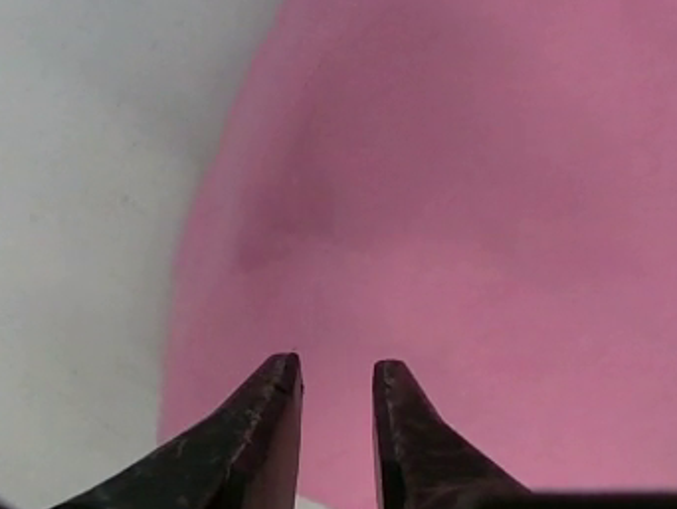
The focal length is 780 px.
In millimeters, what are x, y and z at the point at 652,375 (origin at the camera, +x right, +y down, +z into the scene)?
(77, 29, 186)

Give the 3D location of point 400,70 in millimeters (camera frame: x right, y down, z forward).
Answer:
(14, -41, 174)

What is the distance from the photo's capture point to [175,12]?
0.181 metres

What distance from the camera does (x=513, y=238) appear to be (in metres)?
0.182

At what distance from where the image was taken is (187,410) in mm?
220

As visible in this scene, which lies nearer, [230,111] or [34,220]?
[230,111]

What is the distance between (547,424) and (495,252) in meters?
0.049

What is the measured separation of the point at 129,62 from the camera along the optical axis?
18.7 cm

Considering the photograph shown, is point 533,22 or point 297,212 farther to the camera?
point 297,212

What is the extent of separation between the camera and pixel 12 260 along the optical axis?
21.5 cm

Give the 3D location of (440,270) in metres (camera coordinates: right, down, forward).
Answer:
(0.025, 0.004, 0.189)

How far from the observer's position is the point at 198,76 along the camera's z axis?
18.5 centimetres

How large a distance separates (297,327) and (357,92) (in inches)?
2.47

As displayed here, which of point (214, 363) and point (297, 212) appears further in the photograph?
point (214, 363)

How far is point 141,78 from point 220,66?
2.0cm

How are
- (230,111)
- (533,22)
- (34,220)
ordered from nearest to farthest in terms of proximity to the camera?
(533,22), (230,111), (34,220)

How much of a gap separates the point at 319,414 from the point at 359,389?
14mm

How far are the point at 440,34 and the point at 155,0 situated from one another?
0.066 meters

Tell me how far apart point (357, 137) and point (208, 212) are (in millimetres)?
43

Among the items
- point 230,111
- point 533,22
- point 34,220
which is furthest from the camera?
point 34,220

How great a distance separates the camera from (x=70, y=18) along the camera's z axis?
187 millimetres

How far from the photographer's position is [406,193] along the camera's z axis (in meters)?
0.184

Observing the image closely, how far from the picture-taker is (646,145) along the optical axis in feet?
0.551
